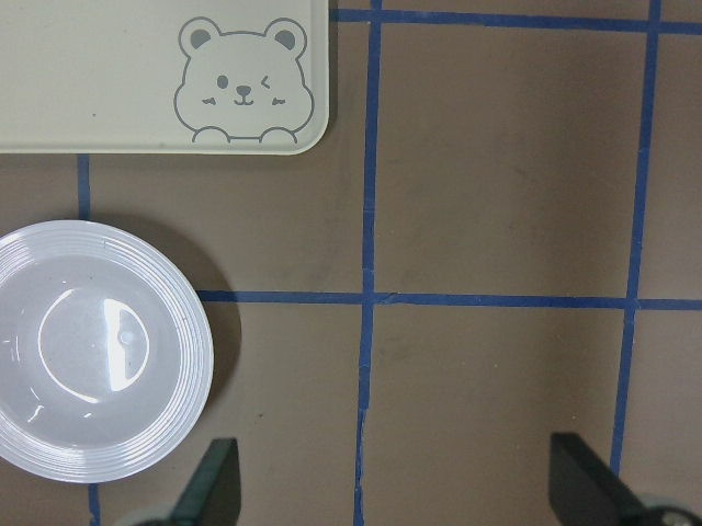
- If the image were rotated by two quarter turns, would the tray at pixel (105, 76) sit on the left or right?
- right
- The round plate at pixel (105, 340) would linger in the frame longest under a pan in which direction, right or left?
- left
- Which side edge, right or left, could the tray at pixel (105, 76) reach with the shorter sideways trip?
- left
